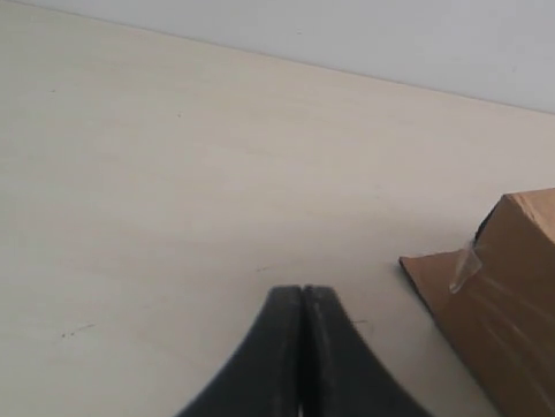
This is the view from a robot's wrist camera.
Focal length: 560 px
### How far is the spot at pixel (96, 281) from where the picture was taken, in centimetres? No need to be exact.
34cm.

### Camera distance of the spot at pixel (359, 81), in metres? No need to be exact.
0.64m.

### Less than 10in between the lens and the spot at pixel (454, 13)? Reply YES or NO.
NO.

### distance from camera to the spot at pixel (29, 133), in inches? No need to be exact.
18in.

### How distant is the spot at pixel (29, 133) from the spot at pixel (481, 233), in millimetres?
344mm.

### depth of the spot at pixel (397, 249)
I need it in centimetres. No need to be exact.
41cm.

